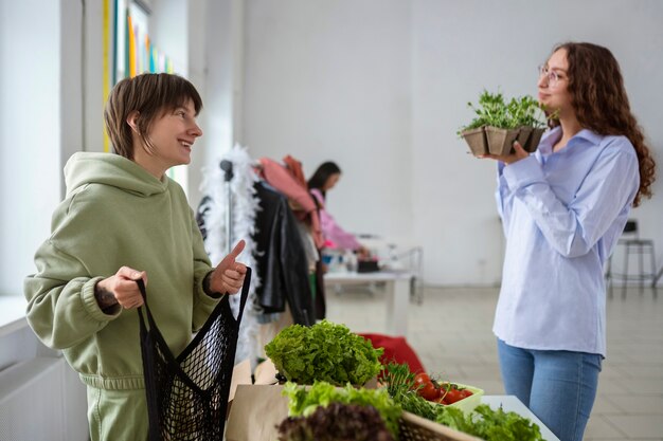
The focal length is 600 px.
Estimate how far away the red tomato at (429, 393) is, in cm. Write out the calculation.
Edges: (417, 392), (438, 392)
True span ≈ 5.3 cm
Span in the image = 438 - 417 = 21 px
Distance = focal length × true span / span in the image = 600 × 5.3 / 21 = 151.4 cm
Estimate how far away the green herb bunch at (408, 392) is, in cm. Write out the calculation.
Edges: (385, 364), (432, 420)
True span ≈ 15.5 cm
Span in the image = √((432 - 385)² + (420 - 364)²) = 73 px
Distance = focal length × true span / span in the image = 600 × 15.5 / 73 = 127.4 cm
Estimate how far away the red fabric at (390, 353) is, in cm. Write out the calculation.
Edges: (359, 334), (425, 371)
True span ≈ 41.8 cm
Span in the image = √((425 - 359)² + (371 - 334)²) = 76 px
Distance = focal length × true span / span in the image = 600 × 41.8 / 76 = 330.0 cm
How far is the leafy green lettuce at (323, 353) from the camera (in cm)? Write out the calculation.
Edges: (264, 350), (382, 353)
True span ≈ 25.3 cm
Span in the image = √((382 - 264)² + (353 - 350)²) = 118 px
Distance = focal length × true span / span in the image = 600 × 25.3 / 118 = 128.6 cm
